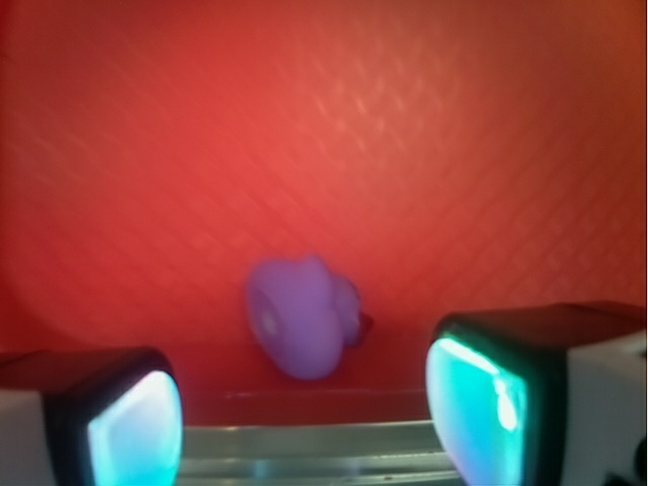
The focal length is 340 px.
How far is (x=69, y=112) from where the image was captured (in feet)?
0.318

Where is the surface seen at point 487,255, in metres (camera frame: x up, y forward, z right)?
(-0.002, 0.098, 0.054)

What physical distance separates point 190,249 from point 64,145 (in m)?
0.051

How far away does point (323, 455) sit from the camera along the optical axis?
9.4cm

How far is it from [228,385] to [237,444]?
0.019m

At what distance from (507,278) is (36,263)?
0.147m

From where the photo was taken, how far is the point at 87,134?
9.7 cm

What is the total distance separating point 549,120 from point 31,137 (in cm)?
15.9

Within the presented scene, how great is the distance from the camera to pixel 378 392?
0.088 metres

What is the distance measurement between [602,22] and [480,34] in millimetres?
45

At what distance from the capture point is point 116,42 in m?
0.095

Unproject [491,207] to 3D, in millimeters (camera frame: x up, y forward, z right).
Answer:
(12, 97, 54)

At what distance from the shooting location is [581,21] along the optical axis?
0.091m

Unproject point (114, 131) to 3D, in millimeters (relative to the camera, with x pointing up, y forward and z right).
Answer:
(35, 97, -58)

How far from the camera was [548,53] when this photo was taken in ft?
0.304

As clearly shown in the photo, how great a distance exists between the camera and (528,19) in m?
0.092

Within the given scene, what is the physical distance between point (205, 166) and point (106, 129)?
3.3 centimetres

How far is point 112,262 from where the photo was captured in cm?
10.0
